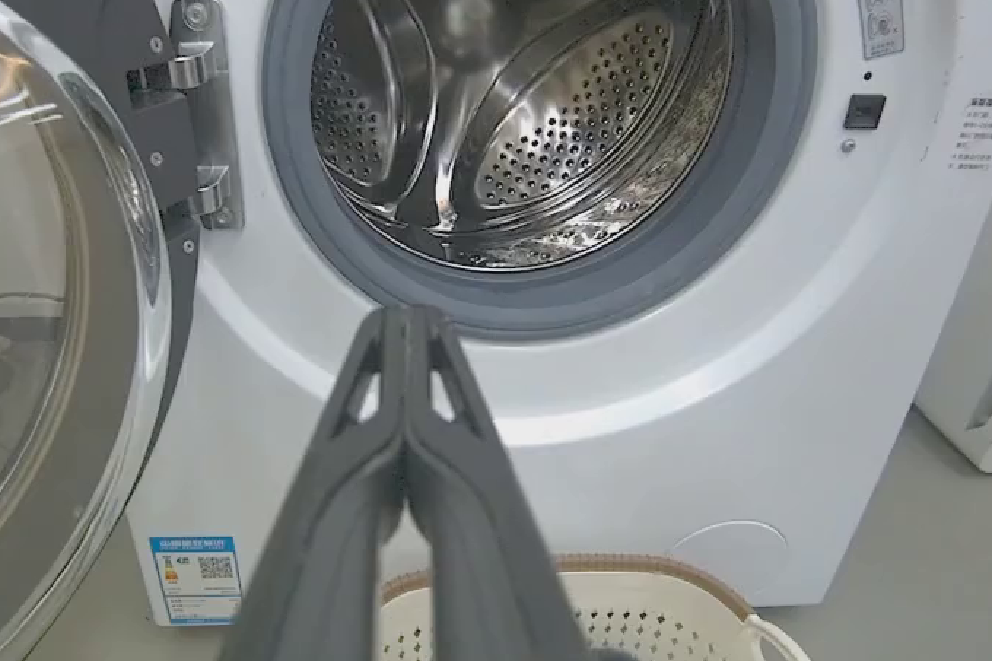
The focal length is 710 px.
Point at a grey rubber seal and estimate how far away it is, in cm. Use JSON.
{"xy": [574, 298], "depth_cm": 51.1}
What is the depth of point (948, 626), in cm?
65.8
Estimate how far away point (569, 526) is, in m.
0.576
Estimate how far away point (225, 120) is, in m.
0.428
